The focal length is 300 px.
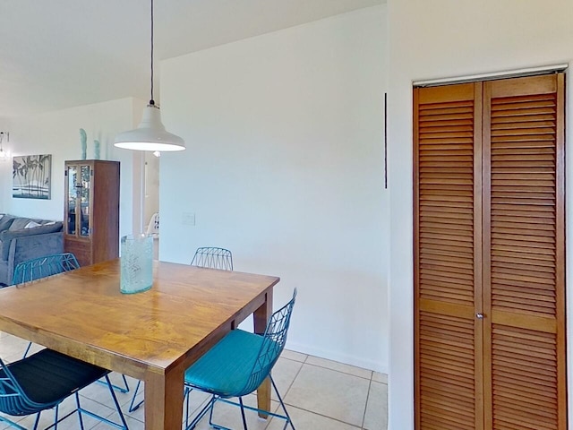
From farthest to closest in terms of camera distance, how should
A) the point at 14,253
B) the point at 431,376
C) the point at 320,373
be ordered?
the point at 14,253 > the point at 320,373 > the point at 431,376

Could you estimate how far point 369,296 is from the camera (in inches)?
91.1

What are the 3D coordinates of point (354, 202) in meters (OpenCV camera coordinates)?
(0.52, -0.10, 2.32)

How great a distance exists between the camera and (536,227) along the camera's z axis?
4.35ft

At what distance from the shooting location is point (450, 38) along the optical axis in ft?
4.61

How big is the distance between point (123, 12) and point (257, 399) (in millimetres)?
2927

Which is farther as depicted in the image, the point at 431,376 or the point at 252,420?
the point at 252,420

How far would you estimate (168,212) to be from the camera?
3.15 metres

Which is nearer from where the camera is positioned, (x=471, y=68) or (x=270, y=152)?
(x=471, y=68)

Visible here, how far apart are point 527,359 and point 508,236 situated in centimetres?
55

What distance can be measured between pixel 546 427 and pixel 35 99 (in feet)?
21.6

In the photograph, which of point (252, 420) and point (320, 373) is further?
point (320, 373)

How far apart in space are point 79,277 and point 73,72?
2.88 m

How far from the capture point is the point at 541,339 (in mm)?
1319

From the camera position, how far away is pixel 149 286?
1.72 meters

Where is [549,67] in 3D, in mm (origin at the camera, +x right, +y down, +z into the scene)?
(1116, -626, 1278)

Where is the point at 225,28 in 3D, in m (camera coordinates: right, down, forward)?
(-0.51, -1.55, 2.50)

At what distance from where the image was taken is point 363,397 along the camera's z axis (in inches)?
79.6

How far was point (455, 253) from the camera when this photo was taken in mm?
1456

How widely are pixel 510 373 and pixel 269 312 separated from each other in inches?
48.3

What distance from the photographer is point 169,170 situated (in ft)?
10.3

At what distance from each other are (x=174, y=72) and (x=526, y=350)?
138 inches

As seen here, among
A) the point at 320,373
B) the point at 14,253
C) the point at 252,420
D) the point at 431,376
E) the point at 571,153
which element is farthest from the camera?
the point at 14,253
